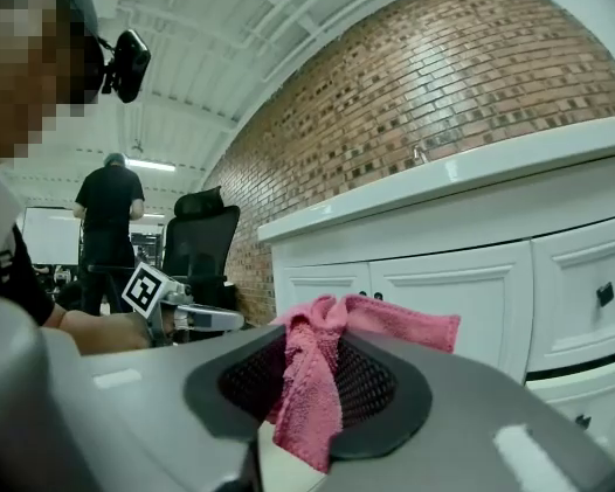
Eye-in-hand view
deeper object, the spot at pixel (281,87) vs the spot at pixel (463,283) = the spot at pixel (281,87)
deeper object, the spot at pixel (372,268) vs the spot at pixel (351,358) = the spot at pixel (372,268)
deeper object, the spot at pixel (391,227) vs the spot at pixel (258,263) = the spot at pixel (258,263)
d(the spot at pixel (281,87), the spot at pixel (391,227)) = 2027 mm
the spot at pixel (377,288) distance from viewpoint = 344 mm
